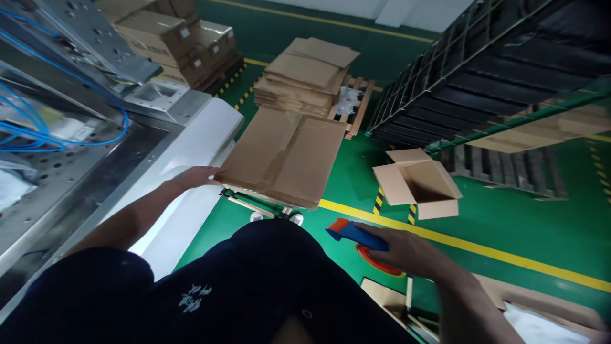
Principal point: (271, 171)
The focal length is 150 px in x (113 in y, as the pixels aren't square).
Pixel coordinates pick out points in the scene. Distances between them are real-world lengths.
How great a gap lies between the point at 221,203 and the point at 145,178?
921 millimetres

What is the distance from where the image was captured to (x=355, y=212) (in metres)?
1.506

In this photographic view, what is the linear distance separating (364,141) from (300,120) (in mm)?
1548

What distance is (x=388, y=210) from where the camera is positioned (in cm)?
156.1

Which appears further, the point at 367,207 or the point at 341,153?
the point at 341,153

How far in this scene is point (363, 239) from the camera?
0.320 metres

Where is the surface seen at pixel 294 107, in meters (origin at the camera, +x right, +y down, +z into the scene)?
(0.228, -0.832, 1.477)

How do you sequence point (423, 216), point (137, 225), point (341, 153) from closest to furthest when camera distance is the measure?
point (137, 225)
point (423, 216)
point (341, 153)

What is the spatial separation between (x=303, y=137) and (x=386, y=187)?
126.7 centimetres

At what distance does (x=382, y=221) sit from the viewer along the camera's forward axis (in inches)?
53.28

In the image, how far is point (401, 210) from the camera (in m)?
1.608

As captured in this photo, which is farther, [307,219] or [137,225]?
[307,219]

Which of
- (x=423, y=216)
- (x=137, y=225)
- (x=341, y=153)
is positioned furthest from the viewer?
(x=341, y=153)

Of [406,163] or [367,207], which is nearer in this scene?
[406,163]

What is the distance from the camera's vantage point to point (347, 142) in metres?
1.766

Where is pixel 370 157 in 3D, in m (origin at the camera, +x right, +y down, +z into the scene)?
(1.165, -0.211, 1.752)

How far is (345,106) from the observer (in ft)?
5.252

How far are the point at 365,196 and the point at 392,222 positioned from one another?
0.363 metres

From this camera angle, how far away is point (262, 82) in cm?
150.6

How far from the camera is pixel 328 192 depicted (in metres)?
1.595

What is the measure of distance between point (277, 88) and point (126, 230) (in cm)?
171.0

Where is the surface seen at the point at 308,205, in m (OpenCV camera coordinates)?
(0.115, 0.141, 0.466)

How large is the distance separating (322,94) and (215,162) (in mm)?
1381
